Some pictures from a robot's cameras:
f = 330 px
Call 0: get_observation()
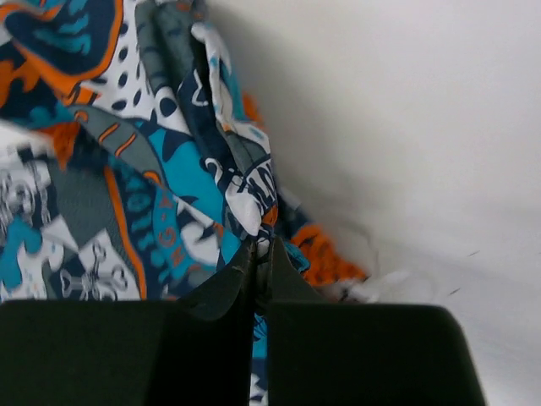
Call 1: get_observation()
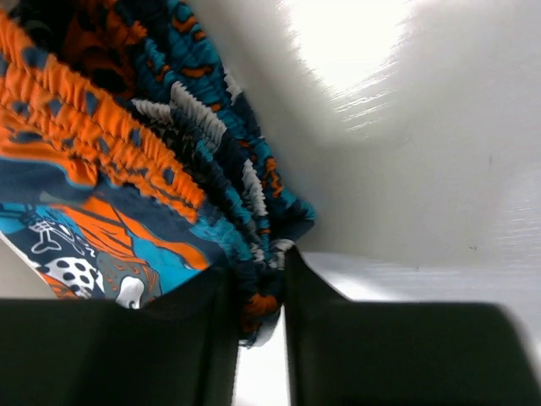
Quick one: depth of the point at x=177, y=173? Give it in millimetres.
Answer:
98 millimeters
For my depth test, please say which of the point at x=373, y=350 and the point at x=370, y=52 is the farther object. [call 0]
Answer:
the point at x=370, y=52
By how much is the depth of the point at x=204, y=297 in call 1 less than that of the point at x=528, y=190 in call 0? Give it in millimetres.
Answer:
188 millimeters
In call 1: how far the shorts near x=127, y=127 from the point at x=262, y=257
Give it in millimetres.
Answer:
58 millimeters
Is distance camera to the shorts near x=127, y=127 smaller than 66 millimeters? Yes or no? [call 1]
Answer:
no
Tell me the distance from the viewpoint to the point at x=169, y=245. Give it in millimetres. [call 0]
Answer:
350 millimeters
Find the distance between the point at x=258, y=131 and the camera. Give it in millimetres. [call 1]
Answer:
113 millimeters
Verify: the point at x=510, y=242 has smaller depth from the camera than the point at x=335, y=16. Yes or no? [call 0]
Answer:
yes
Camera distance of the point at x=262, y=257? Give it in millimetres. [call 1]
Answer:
114 millimeters
